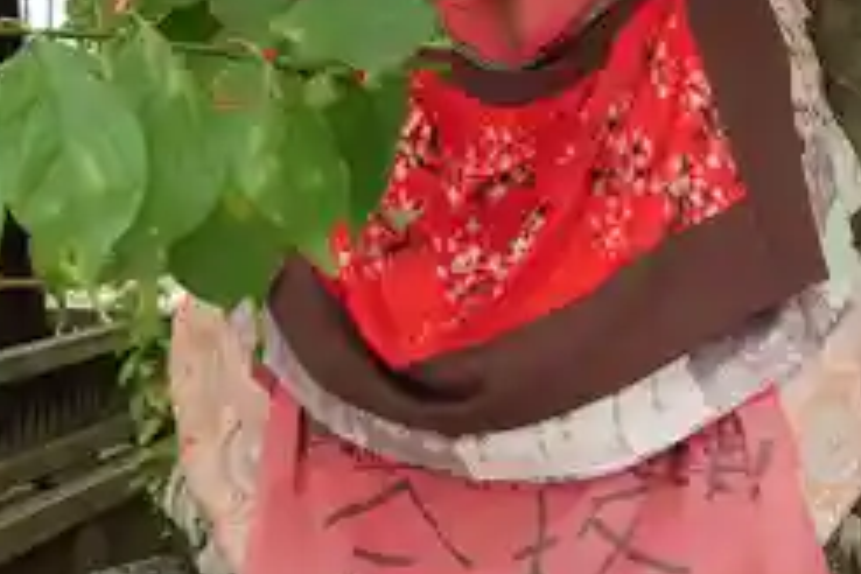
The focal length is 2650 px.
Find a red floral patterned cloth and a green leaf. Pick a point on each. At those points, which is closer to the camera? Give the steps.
Red floral patterned cloth: at (537, 194), depth ~ 149.9 cm
Green leaf: at (68, 155), depth ~ 92.5 cm
Comparison: 92.5 < 149.9
Answer: green leaf
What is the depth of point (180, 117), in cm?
96.5
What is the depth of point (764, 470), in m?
1.428
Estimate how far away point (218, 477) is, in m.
1.605
